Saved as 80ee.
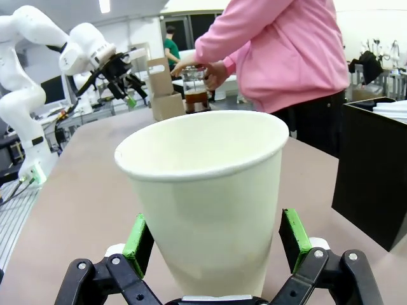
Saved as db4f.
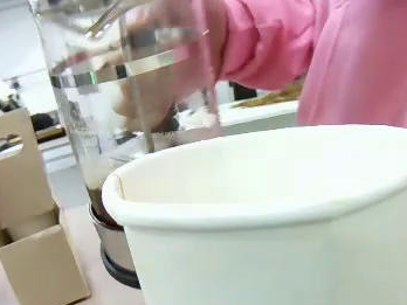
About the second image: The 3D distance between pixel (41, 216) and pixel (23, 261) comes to 10.6 centimeters.
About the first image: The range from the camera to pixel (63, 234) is 30.0 centimeters.
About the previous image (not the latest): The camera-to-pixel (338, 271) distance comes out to 8.2 centimeters.
